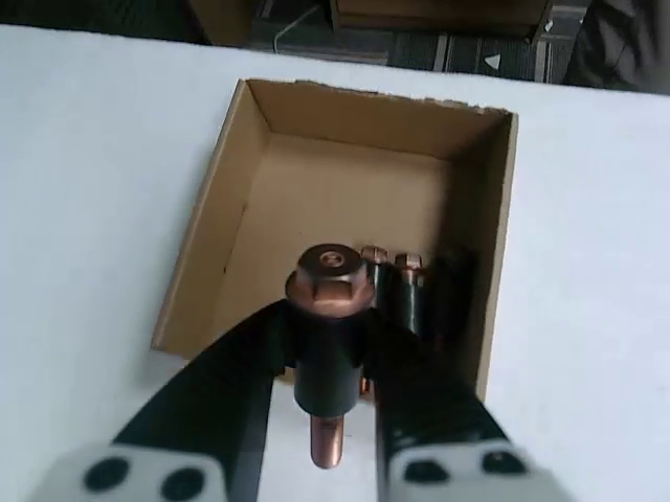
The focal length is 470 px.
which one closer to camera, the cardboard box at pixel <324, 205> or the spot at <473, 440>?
spot at <473, 440>
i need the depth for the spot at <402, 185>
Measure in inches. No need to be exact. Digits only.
11
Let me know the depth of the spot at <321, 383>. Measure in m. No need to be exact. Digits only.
0.13
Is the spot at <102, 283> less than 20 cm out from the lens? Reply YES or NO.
NO
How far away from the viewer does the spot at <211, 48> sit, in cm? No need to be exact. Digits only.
35
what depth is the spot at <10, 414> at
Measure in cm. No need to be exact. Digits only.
27
